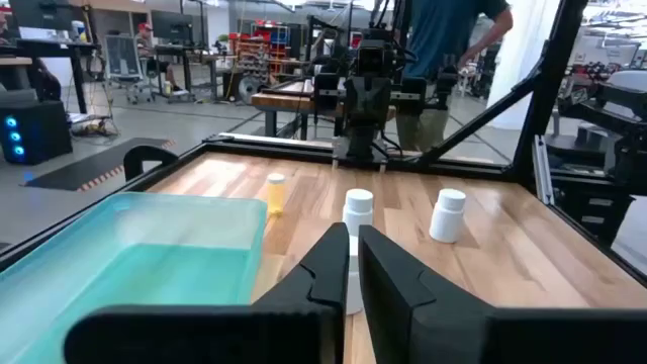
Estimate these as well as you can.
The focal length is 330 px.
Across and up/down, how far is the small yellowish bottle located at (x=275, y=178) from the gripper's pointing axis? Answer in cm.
9.4 cm to the left, then 11.7 cm down.
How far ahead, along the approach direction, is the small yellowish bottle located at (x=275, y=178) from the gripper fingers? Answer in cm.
41.0 cm.
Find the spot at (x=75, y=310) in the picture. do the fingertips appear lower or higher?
Higher.
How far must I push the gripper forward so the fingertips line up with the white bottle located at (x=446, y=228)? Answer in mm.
325 mm.
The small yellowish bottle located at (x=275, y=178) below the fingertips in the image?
No.
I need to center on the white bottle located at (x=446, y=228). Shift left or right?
Right.
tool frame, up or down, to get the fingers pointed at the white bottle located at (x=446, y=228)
Down.
